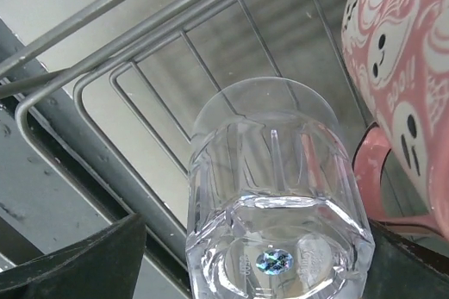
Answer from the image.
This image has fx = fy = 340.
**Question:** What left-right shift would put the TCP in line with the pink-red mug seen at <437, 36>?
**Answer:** 40 millimeters right.

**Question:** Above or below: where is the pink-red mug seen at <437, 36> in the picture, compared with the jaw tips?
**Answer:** Above.

